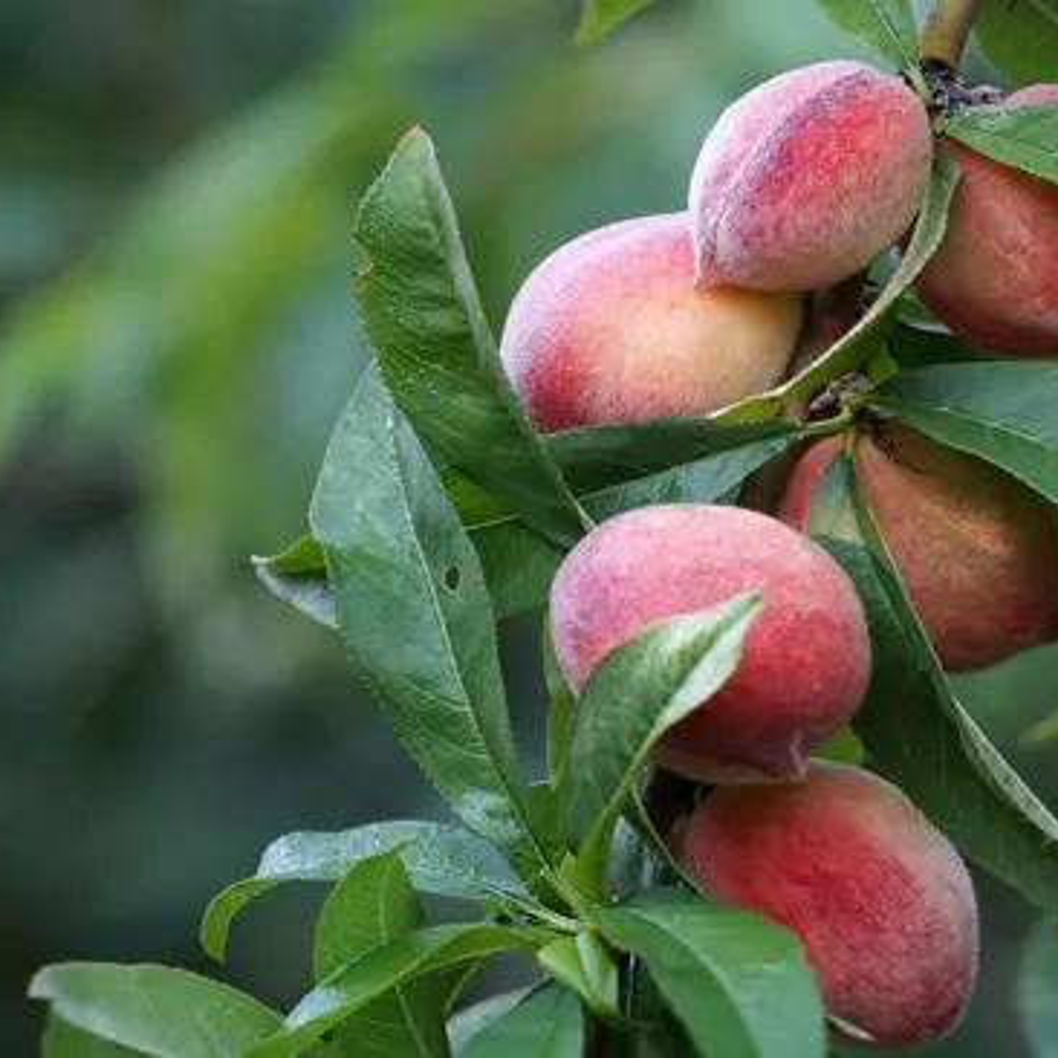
Report the depth value at the peach at pixel [779, 643].
[A] 6.5 in
[B] 13.7 in
[C] 28.9 in
C
What's the depth of the peach cluster at pixel [926, 495] in this frame?
[A] 31.8 in
[B] 15.4 in
A
Tell me how far it is between the peach at pixel [779, 643] and the peach cluster at pixel [926, 495].
[A] 2.2 in
[B] 3.3 in
[C] 1.5 in
[D] 1.0 in
B
How far are the sunlit leaf at pixel [420, 617] and the green leaf at pixel [599, 489] from each other?
[A] 0.8 in
[B] 1.2 in
[C] 1.7 in
C
What's the camera's distance to the green leaf at pixel [599, 489]?
[A] 19.5 in
[B] 31.3 in
[C] 50.2 in
B
I want to know how far the sunlit leaf at pixel [420, 617] is from the camera.
[A] 60.3 in
[B] 30.7 in
B
Estimate how far from the lens the spot at pixel [747, 458] is.
[A] 15.8 in
[B] 31.2 in
B
Range to the spot at pixel [859, 481]?
[A] 16.7 in
[B] 8.7 in
[C] 31.8 in
C
